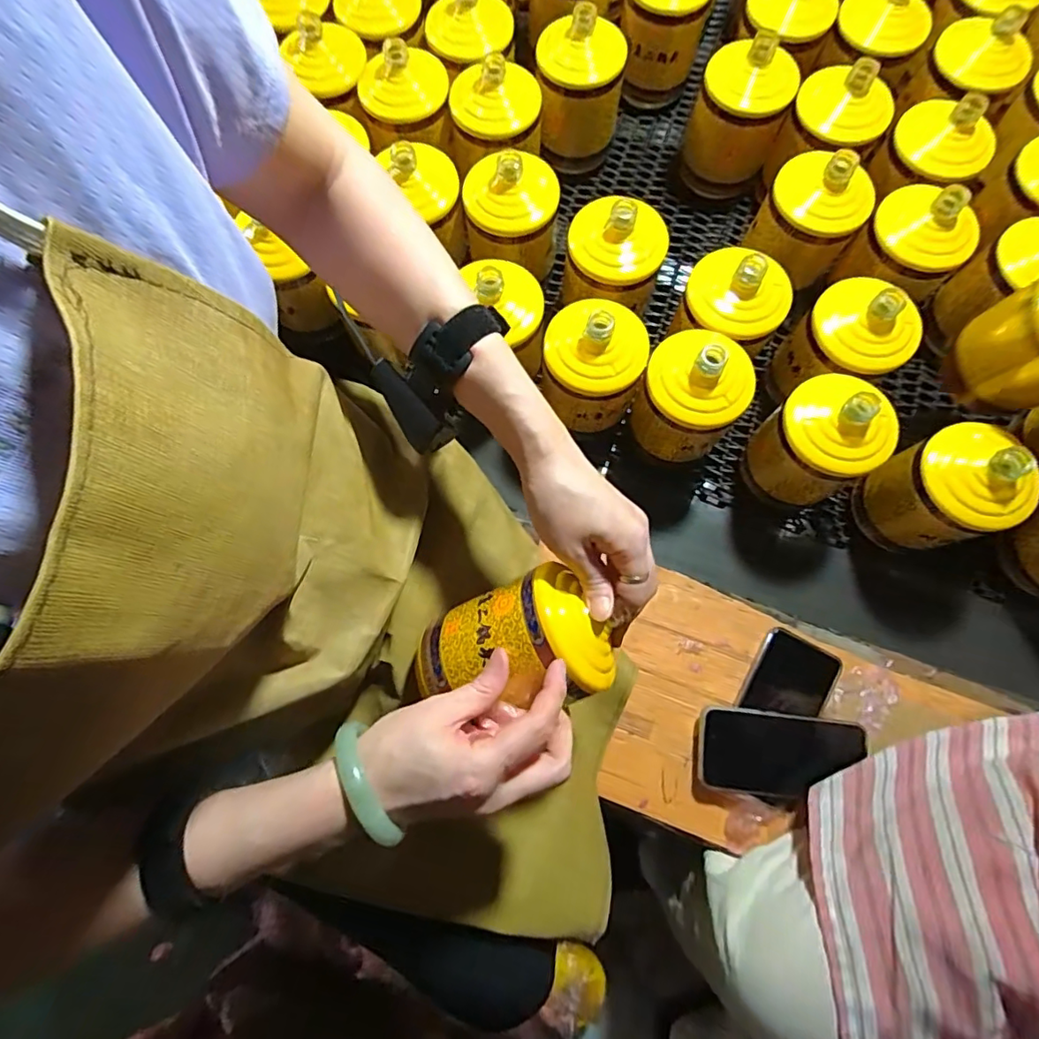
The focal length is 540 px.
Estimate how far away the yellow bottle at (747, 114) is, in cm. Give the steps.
Edge pixels: (773, 32), (697, 194)
Real size parallel to the image plane ~ 20.6 cm
Size in the image = sqrt((773 - 697)**2 + (194 - 32)**2) = 179 px
Depth = focal length * real size / size in the image = 540 * 20.6 / 179 = 62.1 cm
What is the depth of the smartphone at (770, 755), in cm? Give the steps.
Edge pixels: (696, 731), (867, 755)
Real size parallel to the image plane ~ 16.7 cm
Size in the image = sqrt((867 - 696)**2 + (755 - 731)**2) = 173 px
Depth = focal length * real size / size in the image = 540 * 16.7 / 173 = 52.1 cm
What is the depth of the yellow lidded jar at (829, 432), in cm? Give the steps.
Edge pixels: (749, 488), (885, 394)
Real size parallel to the image plane ~ 16.0 cm
Size in the image = sqrt((885 - 749)**2 + (488 - 394)**2) = 165 px
Depth = focal length * real size / size in the image = 540 * 16.0 / 165 = 52.4 cm
